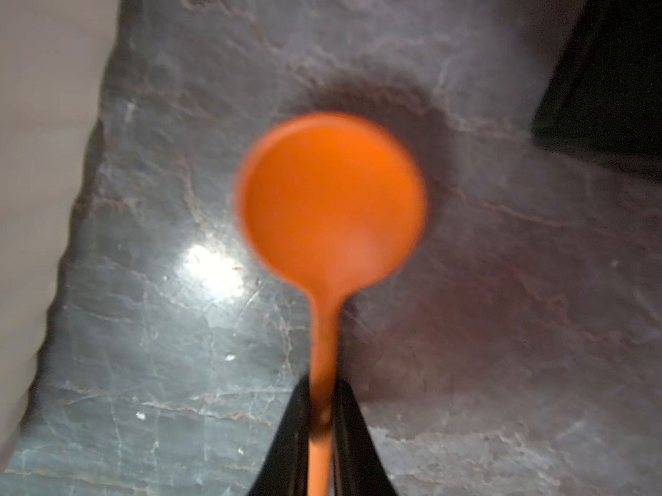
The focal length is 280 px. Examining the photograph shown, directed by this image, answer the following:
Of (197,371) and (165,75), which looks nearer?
(165,75)

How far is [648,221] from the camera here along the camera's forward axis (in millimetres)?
77

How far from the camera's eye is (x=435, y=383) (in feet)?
0.317

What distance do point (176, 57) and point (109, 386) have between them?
10.1 cm

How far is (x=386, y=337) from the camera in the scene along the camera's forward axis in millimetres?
89

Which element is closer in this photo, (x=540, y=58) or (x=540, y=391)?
(x=540, y=58)

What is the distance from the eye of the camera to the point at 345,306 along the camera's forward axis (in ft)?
0.277

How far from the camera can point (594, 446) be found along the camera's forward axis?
110 millimetres

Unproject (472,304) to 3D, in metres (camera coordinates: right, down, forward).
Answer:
(0.042, 0.016, 0.085)

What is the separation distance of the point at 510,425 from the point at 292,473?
8.6 cm

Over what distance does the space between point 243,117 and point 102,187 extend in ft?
0.135

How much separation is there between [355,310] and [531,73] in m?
0.069

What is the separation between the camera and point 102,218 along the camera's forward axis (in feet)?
0.237

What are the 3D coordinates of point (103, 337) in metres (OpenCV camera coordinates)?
(-0.073, 0.027, 0.086)

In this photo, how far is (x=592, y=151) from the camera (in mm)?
69

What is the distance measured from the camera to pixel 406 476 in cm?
11.5
